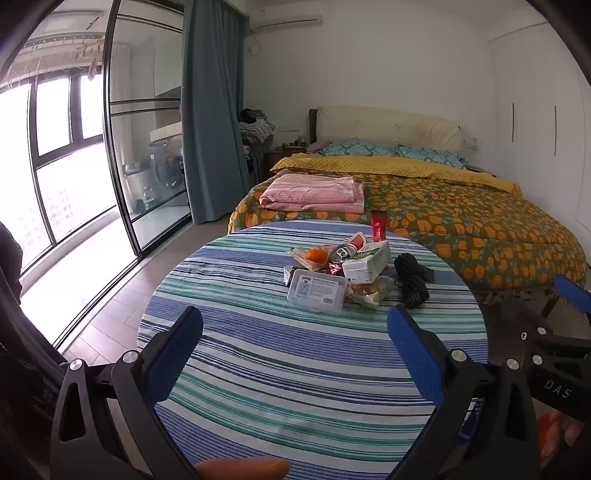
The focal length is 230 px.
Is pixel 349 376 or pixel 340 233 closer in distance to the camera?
pixel 349 376

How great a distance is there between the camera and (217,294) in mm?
416

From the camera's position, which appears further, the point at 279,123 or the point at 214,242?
the point at 279,123

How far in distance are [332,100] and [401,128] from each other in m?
0.817

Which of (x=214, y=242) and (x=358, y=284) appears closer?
(x=358, y=284)

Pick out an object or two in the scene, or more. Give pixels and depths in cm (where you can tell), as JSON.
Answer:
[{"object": "orange scrap", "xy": [316, 255], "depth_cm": 43.0}, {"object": "clear plastic box", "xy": [317, 291]}, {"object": "drink can", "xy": [341, 254]}, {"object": "red pouch", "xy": [378, 226], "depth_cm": 45.5}, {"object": "white carton", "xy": [367, 263], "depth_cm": 32.9}]

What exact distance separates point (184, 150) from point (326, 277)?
1.729m

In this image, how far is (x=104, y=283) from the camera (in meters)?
1.169

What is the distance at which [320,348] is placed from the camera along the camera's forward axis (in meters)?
0.305

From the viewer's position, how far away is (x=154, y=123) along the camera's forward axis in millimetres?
2085

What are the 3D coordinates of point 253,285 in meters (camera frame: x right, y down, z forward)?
(-0.082, 0.074, 0.438)

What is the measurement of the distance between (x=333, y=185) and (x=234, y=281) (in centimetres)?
51.6

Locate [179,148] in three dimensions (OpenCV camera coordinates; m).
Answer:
(-1.230, -1.055, 2.022)

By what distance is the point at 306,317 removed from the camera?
361mm

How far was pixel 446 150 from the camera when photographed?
190.6 centimetres

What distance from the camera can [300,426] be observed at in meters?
0.201

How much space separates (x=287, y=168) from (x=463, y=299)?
3.607 ft

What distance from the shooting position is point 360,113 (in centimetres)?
200.6
